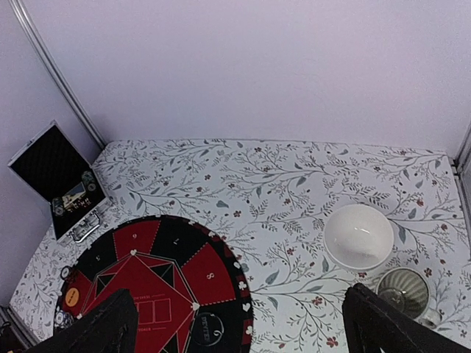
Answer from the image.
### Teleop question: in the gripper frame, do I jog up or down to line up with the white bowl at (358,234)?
down

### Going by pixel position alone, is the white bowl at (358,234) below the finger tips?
no

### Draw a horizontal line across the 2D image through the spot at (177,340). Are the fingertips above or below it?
above

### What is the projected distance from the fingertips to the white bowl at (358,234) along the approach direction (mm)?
about 248 millimetres

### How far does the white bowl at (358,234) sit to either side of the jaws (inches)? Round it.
8 inches to the right

